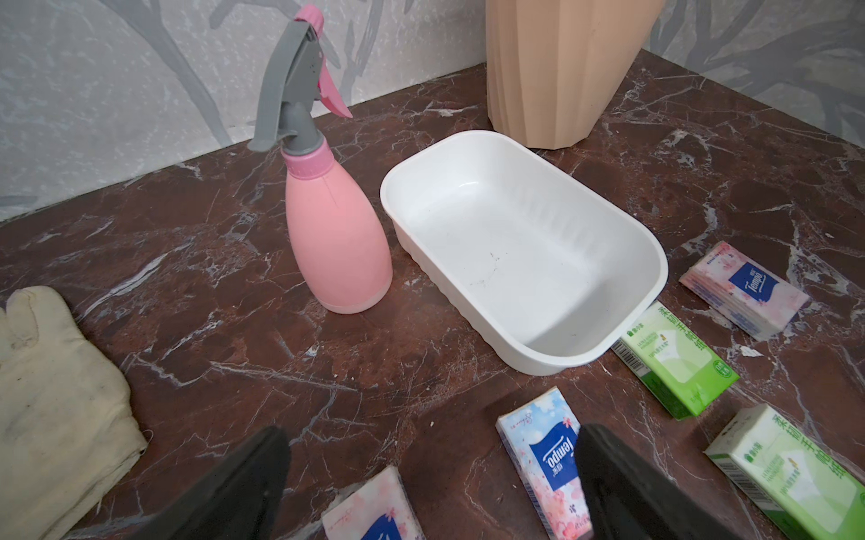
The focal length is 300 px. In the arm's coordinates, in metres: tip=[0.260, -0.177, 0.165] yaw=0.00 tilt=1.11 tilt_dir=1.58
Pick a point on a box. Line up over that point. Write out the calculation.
Box: pixel (539, 430)
Going straight down, the gripper lands at: (436, 478)
Error right in the picture ≈ 0.072 m
Error up in the picture ≈ 0.024 m
Picture right, in the arm's axes = (cos(yaw), sin(yaw)) = (cos(0.00), sin(0.00)) = (1.000, 0.000)
Picture up, in the arm's axes = (-sin(yaw), cos(yaw)) = (0.000, 1.000)
Move = error right × picture right + error up × picture up = 0.072 × (1.000, 0.000) + 0.024 × (0.000, 1.000) = (0.072, 0.024) m
New position = tip + move = (0.260, -0.177) + (0.072, 0.024) = (0.332, -0.153) m
Distance to move = √(0.072² + 0.024²) = 0.076 m
Lined up before moving (within 0.02 m)? 0.076 ≥ 0.02, so no
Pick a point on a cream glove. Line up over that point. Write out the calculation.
Cream glove: pixel (73, 443)
Going straight down, the gripper lands at: (436, 478)
Error right in the picture ≈ -0.282 m
Error up in the picture ≈ 0.023 m
Picture right, in the arm's axes = (cos(yaw), sin(yaw)) = (cos(0.00), sin(0.00)) = (1.000, 0.000)
Picture up, in the arm's axes = (-sin(yaw), cos(yaw)) = (0.000, 1.000)
Move = error right × picture right + error up × picture up = -0.282 × (1.000, 0.000) + 0.023 × (0.000, 1.000) = (-0.282, 0.023) m
New position = tip + move = (0.260, -0.177) + (-0.282, 0.023) = (-0.022, -0.154) m
Distance to move = √((-0.282)² + 0.023²) = 0.283 m
Lined up before moving (within 0.02 m)? 0.283 ≥ 0.02, so no
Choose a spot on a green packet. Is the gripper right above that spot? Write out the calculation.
Green packet: pixel (674, 362)
Going straight down, the gripper lands at: (436, 478)
Error right in the picture ≈ 0.185 m
Error up in the picture ≈ 0.067 m
Picture right, in the arm's axes = (cos(yaw), sin(yaw)) = (cos(0.00), sin(0.00)) = (1.000, 0.000)
Picture up, in the arm's axes = (-sin(yaw), cos(yaw)) = (0.000, 1.000)
Move = error right × picture right + error up × picture up = 0.185 × (1.000, 0.000) + 0.067 × (0.000, 1.000) = (0.185, 0.067) m
New position = tip + move = (0.260, -0.177) + (0.185, 0.067) = (0.445, -0.110) m
Distance to move = √(0.185² + 0.067²) = 0.197 m
Lined up (within 0.02 m)? 0.197 ≥ 0.02, so no
